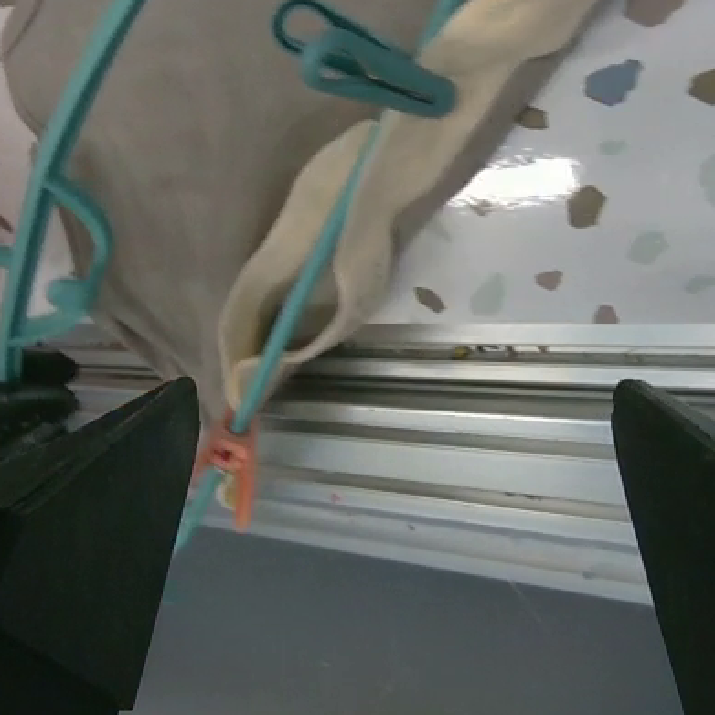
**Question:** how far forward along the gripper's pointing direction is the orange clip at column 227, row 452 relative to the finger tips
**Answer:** 6.4 cm

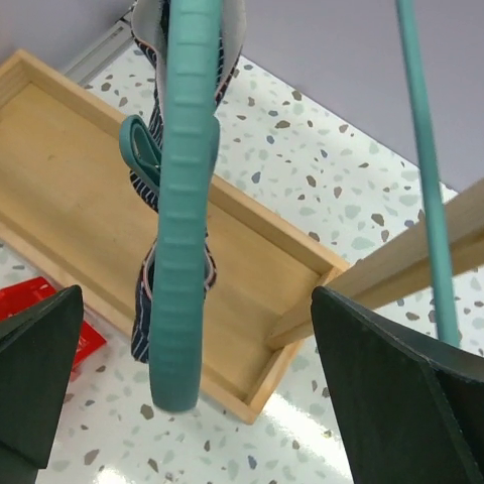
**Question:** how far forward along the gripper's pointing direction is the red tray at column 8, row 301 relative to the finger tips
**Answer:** 16.0 cm

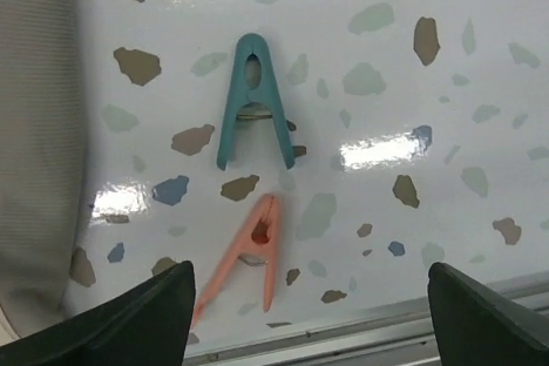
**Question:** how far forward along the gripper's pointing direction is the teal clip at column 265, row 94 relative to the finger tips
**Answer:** 8.3 cm

